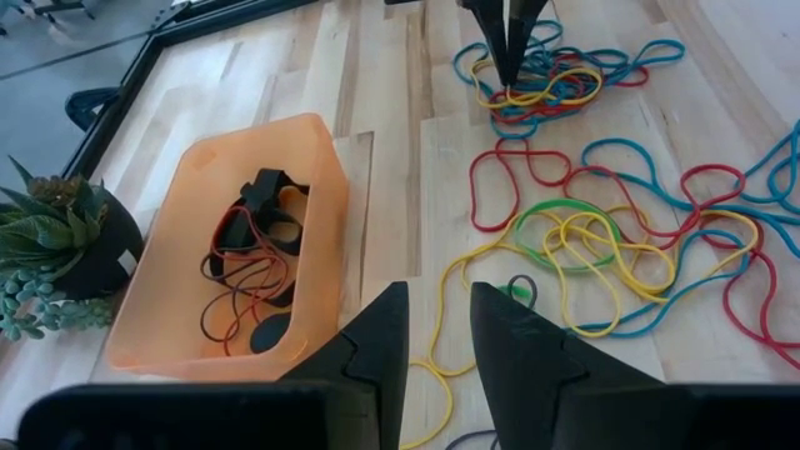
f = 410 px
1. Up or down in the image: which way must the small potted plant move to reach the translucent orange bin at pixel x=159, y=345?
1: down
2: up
1: down
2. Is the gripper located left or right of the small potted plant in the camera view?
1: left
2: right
2: right
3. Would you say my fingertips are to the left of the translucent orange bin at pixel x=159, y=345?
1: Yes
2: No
2: No
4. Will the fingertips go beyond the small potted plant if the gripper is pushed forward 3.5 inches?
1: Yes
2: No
2: No
